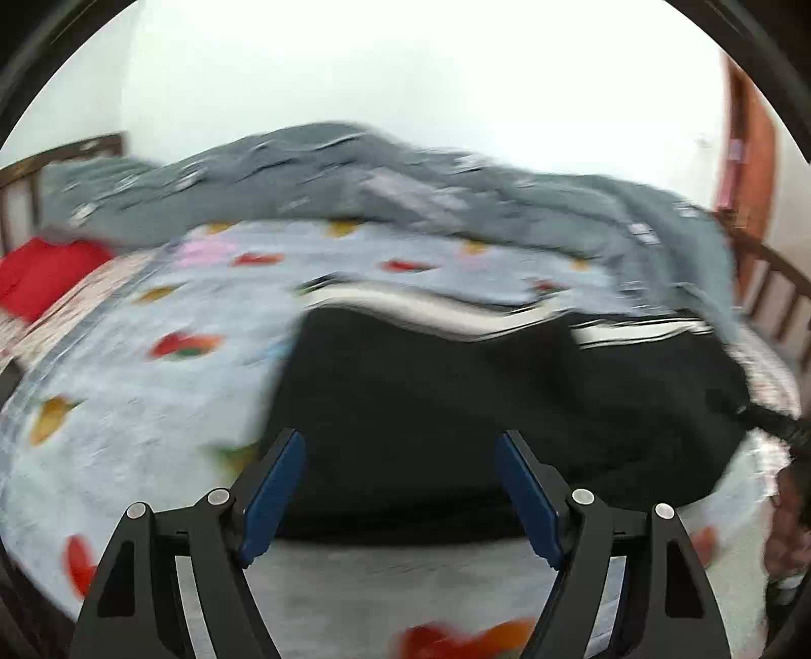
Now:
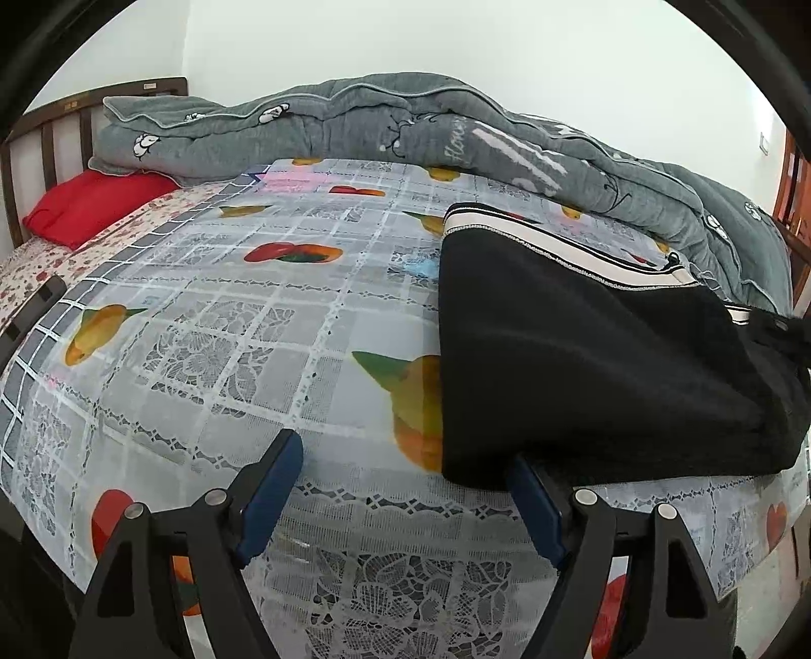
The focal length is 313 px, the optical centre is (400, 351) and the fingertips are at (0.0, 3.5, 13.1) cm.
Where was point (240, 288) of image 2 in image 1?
[143, 385]
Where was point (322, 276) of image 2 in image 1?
[203, 369]
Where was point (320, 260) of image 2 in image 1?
[206, 351]
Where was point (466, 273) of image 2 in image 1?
[308, 355]
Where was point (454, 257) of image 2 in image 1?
[303, 339]
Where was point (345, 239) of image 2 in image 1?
[232, 323]
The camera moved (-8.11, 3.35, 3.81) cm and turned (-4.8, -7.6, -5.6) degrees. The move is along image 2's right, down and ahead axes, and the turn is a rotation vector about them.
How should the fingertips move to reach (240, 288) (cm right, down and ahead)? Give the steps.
Match in image 1: (143, 385)
Lens distortion: too large to triangulate
Depth by eye ≈ 18.9 cm
Right of the camera ≈ -10.9 cm
Down from the camera ≈ -4.3 cm
From the fingertips = (right, down, depth) - fingertips = (-10.9, -4.3, 18.9) - (0.0, 3.5, 13.1) = (-10.9, -7.8, 5.8) cm
If I closed now, would that point be between the fingertips? no
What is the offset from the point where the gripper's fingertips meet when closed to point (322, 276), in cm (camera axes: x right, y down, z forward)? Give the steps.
Match in image 1: (203, 369)
Lens distortion: too large to triangulate
Depth by eye ≈ 20.8 cm
Right of the camera ≈ -5.4 cm
Down from the camera ≈ -5.2 cm
From the fingertips = (right, down, depth) - fingertips = (-5.4, -5.2, 20.8) - (0.0, 3.5, 13.1) = (-5.4, -8.7, 7.7) cm
If I closed now, would that point be between the fingertips? no
